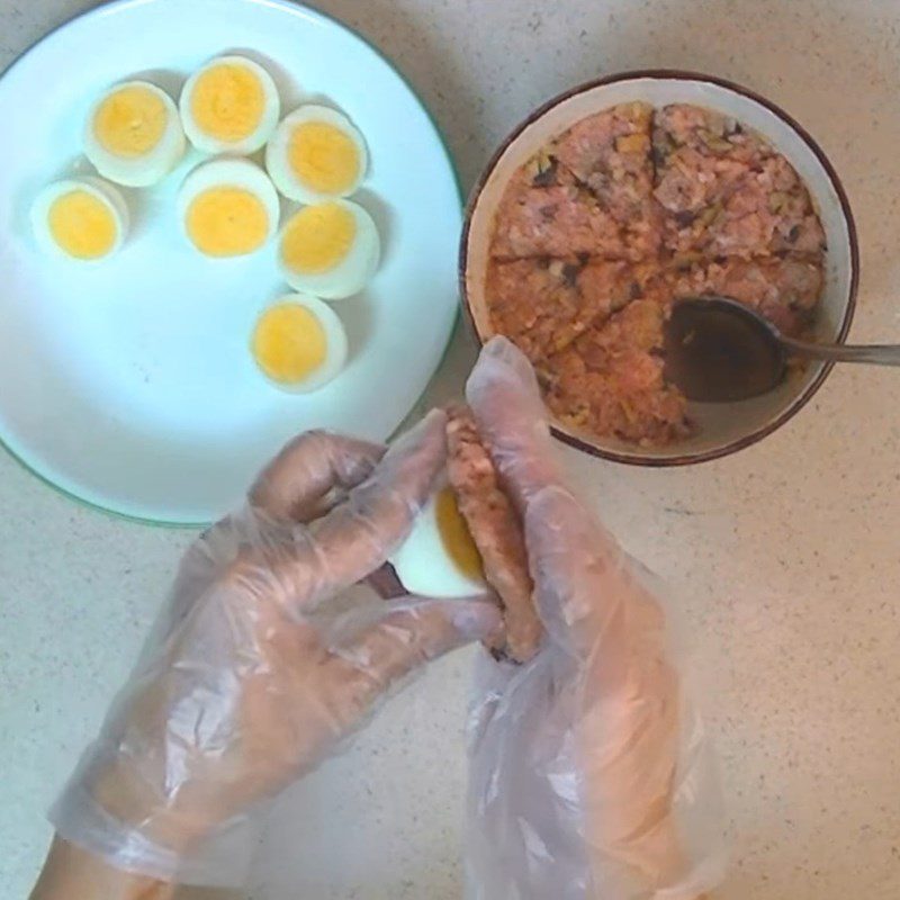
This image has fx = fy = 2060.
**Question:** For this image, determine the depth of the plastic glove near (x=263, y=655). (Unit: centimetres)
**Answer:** 75.2 centimetres

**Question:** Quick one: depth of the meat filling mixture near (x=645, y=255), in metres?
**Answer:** 0.817 metres

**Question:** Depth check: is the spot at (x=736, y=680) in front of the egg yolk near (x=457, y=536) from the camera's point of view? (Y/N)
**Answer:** N

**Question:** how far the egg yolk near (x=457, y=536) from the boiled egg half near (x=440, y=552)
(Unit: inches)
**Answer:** 0.3 inches

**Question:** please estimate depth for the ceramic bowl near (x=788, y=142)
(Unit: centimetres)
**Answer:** 79.0 centimetres

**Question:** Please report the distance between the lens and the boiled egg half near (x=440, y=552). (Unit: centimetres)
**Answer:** 74.5 centimetres

